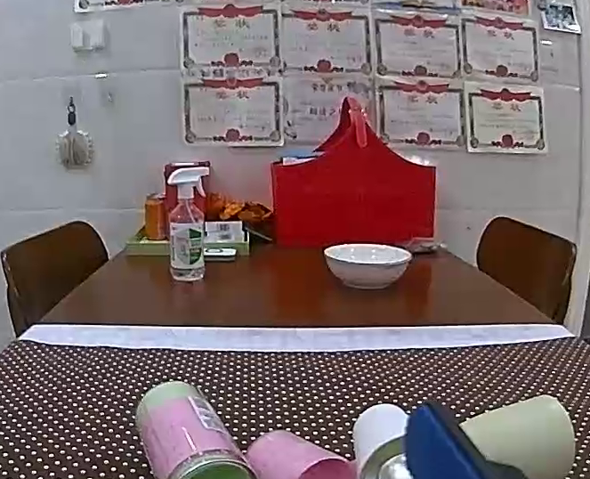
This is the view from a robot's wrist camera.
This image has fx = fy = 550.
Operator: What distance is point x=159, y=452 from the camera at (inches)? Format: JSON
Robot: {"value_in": 14.9}
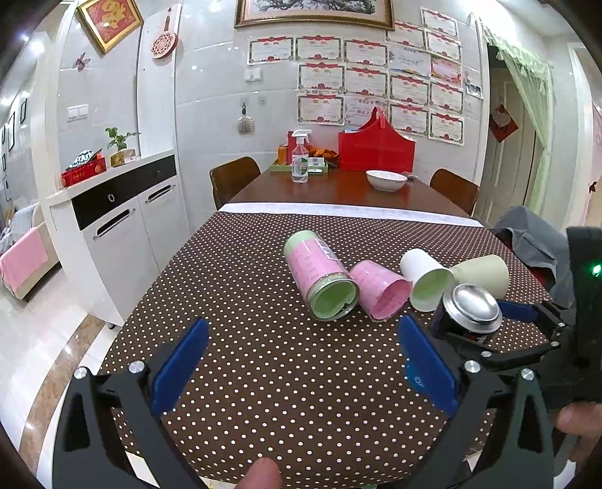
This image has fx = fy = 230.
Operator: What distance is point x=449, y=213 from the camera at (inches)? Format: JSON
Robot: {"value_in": 25.9}
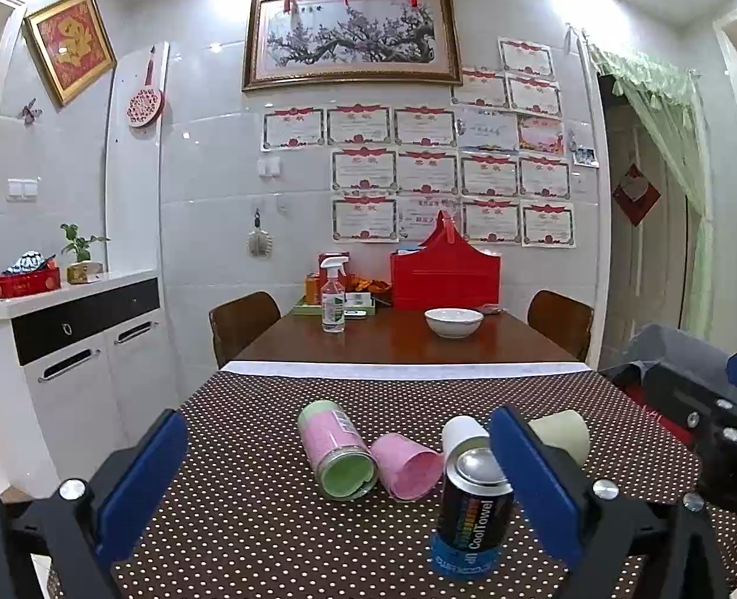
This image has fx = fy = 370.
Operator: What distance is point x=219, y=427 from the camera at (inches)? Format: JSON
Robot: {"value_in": 19.9}
